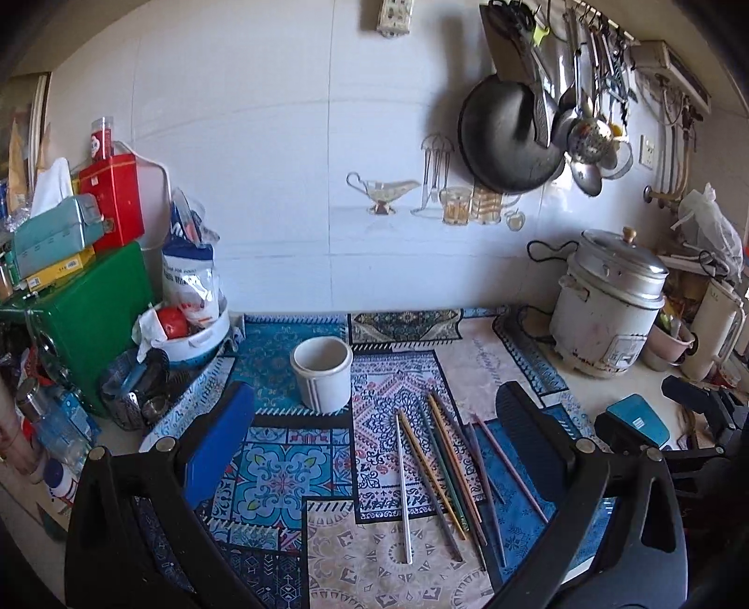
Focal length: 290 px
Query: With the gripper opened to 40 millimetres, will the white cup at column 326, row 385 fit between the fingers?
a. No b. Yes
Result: a
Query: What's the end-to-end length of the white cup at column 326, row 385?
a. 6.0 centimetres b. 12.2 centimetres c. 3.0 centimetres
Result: b
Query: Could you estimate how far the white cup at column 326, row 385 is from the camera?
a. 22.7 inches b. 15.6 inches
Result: b
